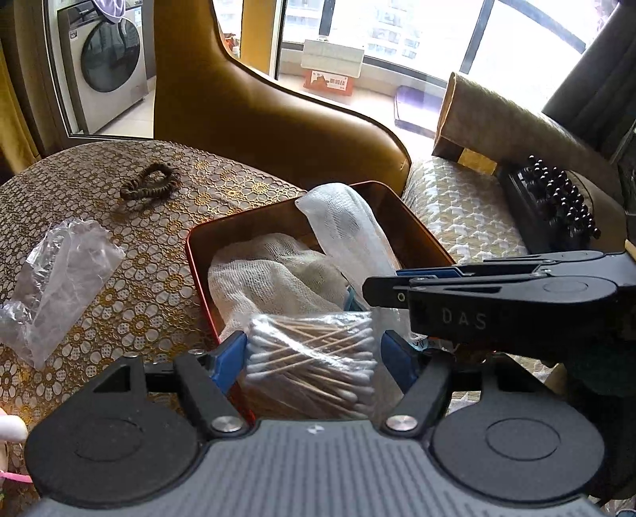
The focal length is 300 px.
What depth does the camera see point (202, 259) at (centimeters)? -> 20.5
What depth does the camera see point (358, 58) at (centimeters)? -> 158.6
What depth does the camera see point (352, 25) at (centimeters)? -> 160.5
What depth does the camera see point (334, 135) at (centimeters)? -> 53.7
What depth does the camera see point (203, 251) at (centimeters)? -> 20.4
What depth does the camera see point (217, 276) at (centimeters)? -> 19.1
